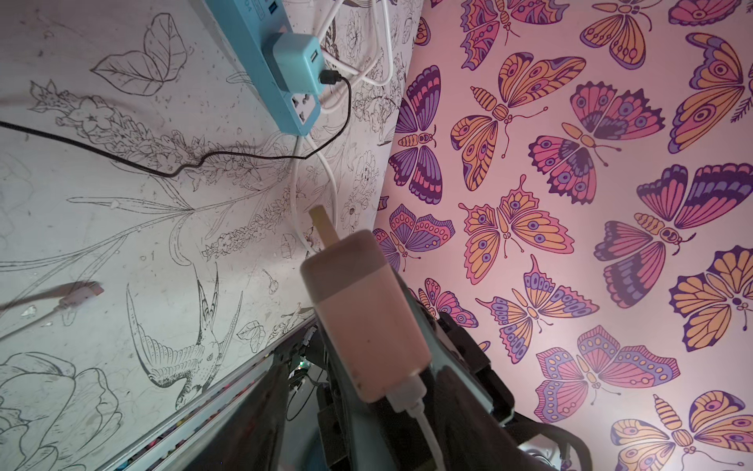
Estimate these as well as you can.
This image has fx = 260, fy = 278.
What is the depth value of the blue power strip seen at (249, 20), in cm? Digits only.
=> 21.2
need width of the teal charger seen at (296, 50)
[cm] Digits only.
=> 5.0
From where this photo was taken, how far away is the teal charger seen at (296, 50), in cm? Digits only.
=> 21.7
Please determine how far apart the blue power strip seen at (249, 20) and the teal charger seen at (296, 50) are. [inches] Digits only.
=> 1.6
